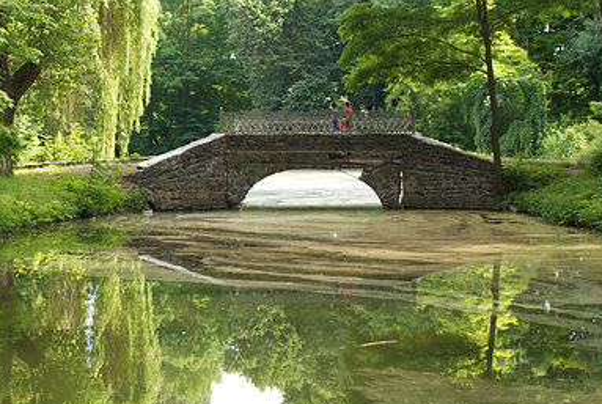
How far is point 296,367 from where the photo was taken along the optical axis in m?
5.59

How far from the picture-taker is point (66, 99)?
25685 mm

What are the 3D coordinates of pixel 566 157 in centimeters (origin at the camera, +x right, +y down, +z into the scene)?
(832, -138, 2585)

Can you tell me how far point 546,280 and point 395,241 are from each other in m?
4.89

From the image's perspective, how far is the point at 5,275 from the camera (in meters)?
9.37

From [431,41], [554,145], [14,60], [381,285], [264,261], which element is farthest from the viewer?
[554,145]

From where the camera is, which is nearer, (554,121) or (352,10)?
(352,10)

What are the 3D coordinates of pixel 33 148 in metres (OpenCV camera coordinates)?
(-8.92, -1.79, 26.06)

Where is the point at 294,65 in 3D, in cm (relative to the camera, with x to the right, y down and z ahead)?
(-39, -784, 4594)

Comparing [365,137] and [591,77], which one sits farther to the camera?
[591,77]

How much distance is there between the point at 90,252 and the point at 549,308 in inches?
274

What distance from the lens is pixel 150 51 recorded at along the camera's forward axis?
24.3 m

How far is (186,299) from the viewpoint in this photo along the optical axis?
8.16 meters

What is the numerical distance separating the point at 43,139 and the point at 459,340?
25.0m

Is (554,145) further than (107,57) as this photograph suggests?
Yes

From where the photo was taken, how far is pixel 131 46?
22470 mm

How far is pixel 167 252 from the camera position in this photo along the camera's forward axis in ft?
40.2

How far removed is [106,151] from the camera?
22.1 m

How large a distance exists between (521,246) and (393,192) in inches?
449

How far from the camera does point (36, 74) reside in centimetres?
1893

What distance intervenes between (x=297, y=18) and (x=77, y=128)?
22743 mm

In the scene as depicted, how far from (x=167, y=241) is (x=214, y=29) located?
132 feet

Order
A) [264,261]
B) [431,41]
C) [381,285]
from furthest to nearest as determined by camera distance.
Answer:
[431,41], [264,261], [381,285]
